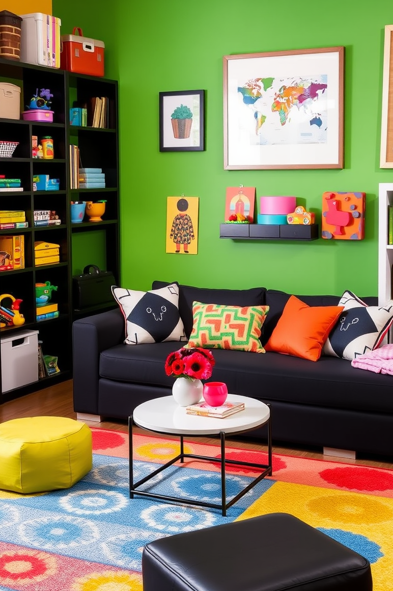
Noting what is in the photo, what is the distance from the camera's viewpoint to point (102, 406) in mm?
4412

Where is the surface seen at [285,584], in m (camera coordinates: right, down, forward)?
(0.23, 0.74, 1.97)

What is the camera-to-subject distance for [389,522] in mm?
3087

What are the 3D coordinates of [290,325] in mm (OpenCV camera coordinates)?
(528, 164, 4249)

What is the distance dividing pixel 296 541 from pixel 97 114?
153 inches

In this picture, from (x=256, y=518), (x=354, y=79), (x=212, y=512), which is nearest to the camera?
(x=256, y=518)

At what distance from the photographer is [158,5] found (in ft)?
17.2

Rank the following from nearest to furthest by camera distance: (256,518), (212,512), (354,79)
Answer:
(256,518)
(212,512)
(354,79)

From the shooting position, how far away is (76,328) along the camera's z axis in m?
4.46

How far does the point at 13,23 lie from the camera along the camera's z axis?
15.3 ft

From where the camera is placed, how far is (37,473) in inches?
132

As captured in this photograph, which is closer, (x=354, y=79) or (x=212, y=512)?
(x=212, y=512)

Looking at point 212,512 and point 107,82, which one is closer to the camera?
point 212,512

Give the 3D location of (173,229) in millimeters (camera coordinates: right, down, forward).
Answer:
(-162, -469, 5381)

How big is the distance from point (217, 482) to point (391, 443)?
87cm

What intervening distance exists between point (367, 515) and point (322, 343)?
1.19 meters

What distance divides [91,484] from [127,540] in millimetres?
606

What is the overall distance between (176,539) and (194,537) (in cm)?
5

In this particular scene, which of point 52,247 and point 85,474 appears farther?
point 52,247

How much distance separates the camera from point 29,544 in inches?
115

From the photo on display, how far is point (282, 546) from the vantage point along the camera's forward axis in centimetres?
216

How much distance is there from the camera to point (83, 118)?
5.30m

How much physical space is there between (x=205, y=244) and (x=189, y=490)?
7.29 ft
